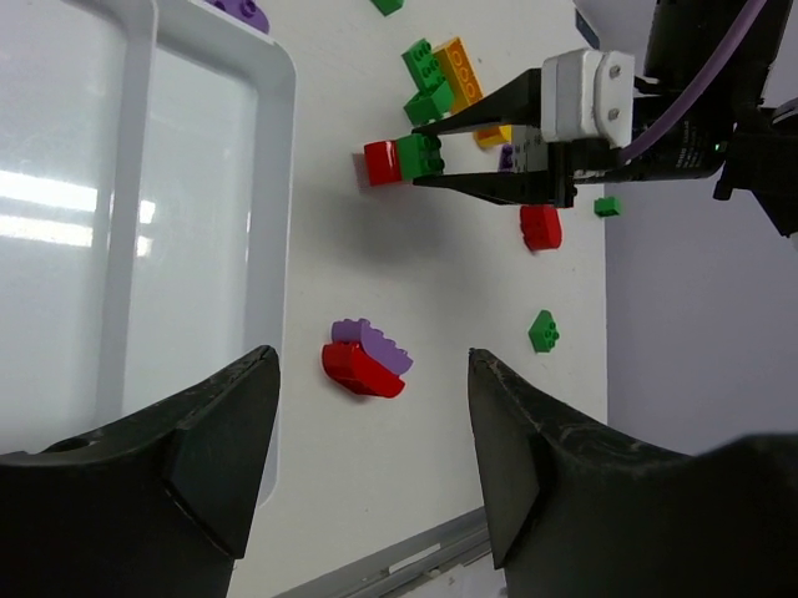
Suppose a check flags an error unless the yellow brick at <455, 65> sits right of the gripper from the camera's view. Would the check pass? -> yes
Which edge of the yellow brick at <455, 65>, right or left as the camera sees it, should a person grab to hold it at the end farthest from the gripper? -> right
